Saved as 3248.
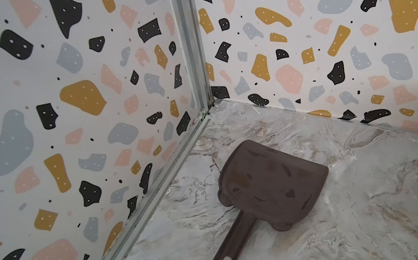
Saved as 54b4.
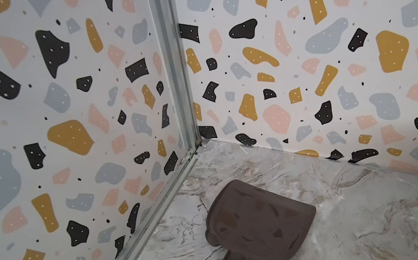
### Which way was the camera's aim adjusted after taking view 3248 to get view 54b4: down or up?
up

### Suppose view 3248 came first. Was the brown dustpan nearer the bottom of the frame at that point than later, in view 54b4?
no

